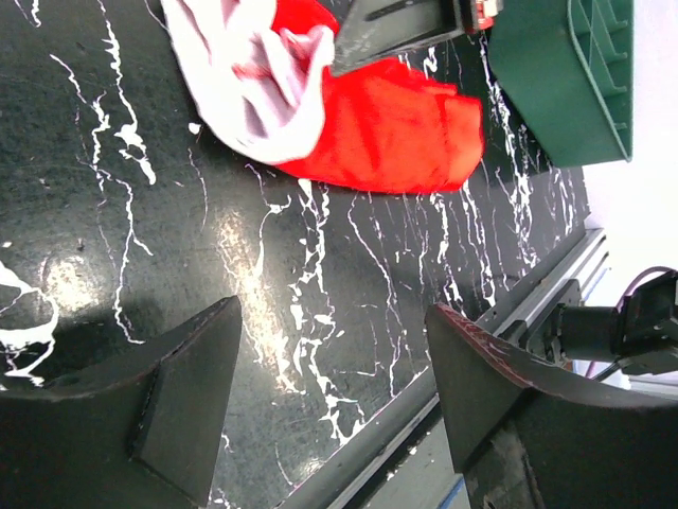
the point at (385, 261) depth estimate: 29.1 cm
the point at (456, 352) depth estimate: 11.3 cm
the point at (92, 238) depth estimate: 16.4 cm
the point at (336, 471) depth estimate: 24.6 cm
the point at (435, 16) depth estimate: 23.9 cm
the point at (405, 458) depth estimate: 28.8 cm
